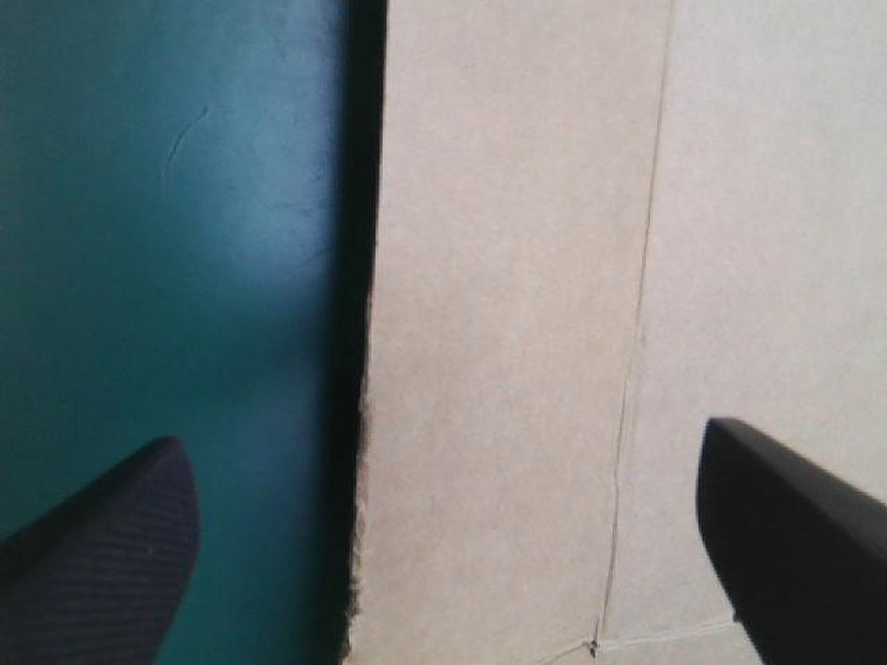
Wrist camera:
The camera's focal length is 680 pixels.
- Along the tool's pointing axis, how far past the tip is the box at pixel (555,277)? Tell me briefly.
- About 9.7 cm along the axis.
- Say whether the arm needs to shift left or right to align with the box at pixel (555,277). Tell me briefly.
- I'd say right.
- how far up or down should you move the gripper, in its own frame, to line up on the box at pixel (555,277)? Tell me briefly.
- Should be 0.4 cm up.
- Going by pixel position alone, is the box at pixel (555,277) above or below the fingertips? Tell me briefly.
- In the picture, the box at pixel (555,277) is above the fingertips.
